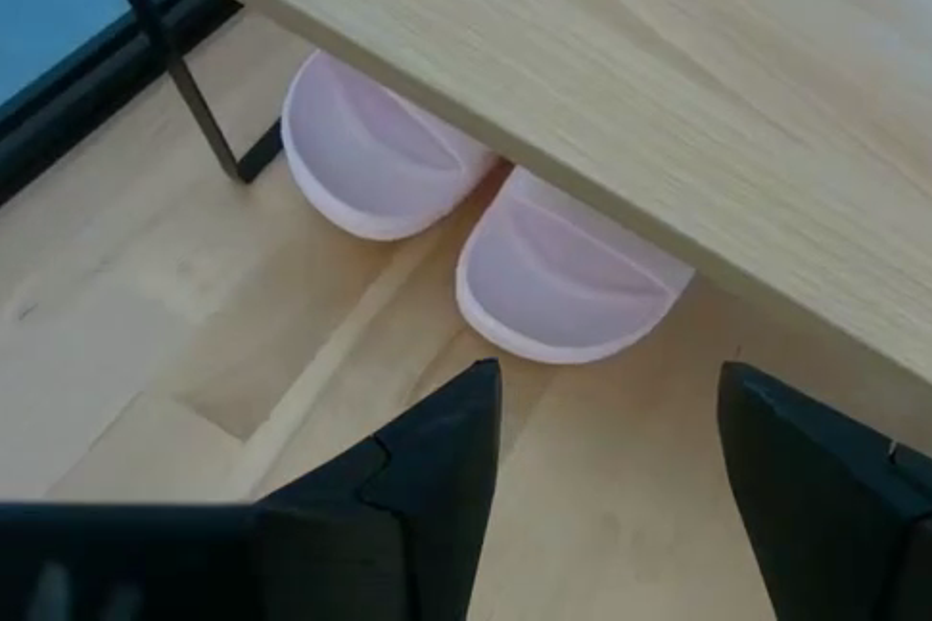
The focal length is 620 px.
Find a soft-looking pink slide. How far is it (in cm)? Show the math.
Location: (384, 163)
Edges: (284, 110), (451, 209)
Size in pixels = √((451 − 284)² + (209 − 110)²) = 194 px
Physical size ≈ 7.9 cm
Distance from the camera = focal length × physical size / size in pixels = 620 × 7.9 / 194 = 25.2 cm
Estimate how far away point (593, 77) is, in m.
0.154
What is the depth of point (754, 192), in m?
0.157
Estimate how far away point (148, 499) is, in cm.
23.6
